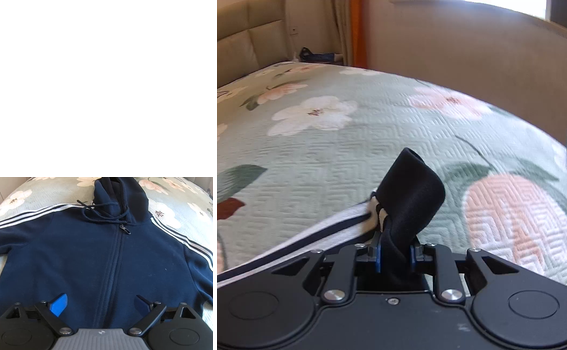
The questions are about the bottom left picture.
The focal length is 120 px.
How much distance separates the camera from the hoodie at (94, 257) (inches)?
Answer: 9.9 in
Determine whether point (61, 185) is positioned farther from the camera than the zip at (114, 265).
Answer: Yes
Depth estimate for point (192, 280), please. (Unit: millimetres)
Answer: 241 mm
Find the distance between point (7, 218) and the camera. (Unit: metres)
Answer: 0.288 m
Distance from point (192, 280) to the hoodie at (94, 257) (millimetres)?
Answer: 245 mm
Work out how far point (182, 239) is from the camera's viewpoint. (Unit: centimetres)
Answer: 31.2 cm
